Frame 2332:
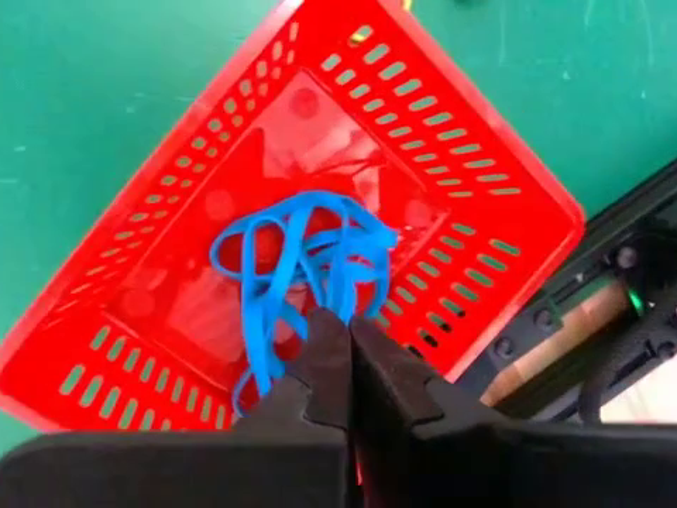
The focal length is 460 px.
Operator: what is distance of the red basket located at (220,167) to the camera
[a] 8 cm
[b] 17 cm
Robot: b
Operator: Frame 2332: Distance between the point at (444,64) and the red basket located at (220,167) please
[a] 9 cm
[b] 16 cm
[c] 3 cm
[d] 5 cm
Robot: a
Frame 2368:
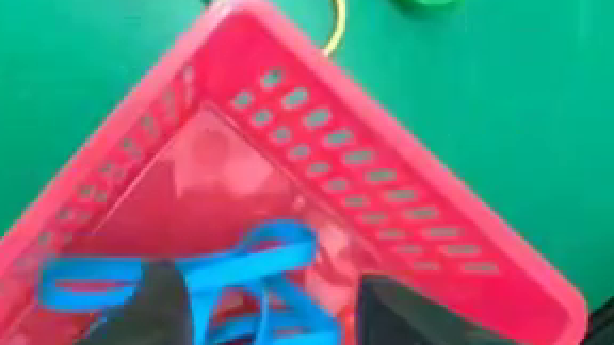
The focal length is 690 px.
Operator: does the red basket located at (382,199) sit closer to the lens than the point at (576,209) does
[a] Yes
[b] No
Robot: a
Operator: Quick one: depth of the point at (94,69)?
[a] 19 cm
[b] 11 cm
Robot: a
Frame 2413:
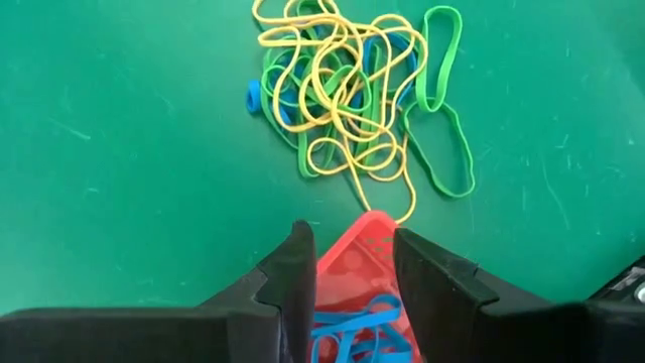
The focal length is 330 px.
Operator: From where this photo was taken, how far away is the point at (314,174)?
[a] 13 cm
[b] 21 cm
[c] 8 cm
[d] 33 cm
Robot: b
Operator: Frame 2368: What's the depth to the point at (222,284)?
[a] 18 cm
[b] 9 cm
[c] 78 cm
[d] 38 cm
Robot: a
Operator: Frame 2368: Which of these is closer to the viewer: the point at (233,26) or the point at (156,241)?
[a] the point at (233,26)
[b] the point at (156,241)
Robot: a
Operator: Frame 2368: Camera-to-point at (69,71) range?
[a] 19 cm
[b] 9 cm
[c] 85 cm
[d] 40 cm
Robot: a
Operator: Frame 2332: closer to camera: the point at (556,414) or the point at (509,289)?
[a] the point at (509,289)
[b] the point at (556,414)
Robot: a
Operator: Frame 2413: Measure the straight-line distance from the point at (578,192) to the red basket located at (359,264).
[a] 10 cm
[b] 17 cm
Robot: b
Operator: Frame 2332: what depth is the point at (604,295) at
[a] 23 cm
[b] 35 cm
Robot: a
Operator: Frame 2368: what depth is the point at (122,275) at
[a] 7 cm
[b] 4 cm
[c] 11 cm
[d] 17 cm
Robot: d
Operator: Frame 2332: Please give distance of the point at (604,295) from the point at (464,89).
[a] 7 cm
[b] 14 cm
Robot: b
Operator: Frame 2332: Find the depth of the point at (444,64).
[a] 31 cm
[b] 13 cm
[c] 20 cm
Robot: b
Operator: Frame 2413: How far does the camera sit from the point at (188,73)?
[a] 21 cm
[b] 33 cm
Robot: a
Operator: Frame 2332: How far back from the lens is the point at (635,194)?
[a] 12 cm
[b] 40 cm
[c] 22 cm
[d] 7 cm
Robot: c
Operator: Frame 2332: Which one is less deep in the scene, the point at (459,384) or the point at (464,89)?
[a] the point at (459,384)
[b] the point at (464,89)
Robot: b
